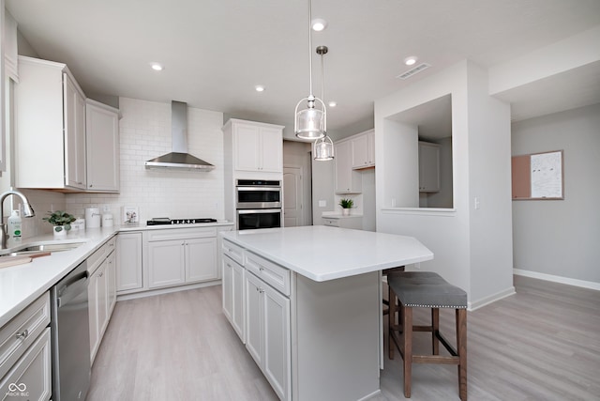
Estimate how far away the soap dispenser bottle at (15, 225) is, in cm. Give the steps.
Edges: (14, 209), (15, 241)
Real size ≈ 23.9 cm
Size in the image = √((15 - 14)² + (241 - 209)²) = 32 px
Focal length ≈ 260 px
Depth = focal length × real size / size in the image = 260 × 23.9 / 32 = 194.2 cm
